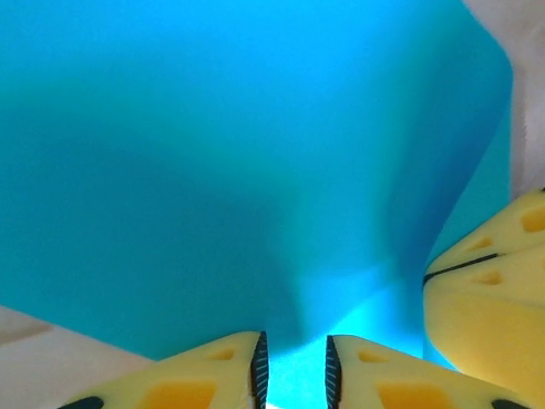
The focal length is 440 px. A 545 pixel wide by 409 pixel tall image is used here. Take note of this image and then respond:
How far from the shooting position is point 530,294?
0.070m

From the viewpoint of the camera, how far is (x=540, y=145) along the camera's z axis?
12.0 centimetres

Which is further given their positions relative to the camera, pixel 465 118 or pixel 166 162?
pixel 465 118

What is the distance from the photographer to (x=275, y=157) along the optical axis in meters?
0.089

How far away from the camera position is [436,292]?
0.088 metres

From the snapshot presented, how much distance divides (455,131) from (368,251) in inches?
1.45

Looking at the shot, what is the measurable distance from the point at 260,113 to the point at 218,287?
0.037 metres

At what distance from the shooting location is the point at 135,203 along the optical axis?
0.265 feet

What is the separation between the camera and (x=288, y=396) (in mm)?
108

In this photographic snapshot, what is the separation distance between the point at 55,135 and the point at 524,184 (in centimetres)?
11.9

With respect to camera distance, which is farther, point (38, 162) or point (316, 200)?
point (316, 200)

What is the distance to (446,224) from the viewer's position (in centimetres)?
11.4

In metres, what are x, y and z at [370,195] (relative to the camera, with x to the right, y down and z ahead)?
(0.023, -0.002, 0.100)

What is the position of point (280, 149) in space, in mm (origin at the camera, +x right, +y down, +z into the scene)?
(2, -11, 88)

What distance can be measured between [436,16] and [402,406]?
0.261 feet

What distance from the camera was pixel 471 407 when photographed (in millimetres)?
62

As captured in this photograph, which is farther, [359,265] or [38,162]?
[359,265]

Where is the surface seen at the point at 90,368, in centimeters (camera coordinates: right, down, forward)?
(-3.6, 3.2, 8.8)

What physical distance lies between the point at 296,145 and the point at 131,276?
41 mm

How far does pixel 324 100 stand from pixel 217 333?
0.054 m

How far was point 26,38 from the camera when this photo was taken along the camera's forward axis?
68mm
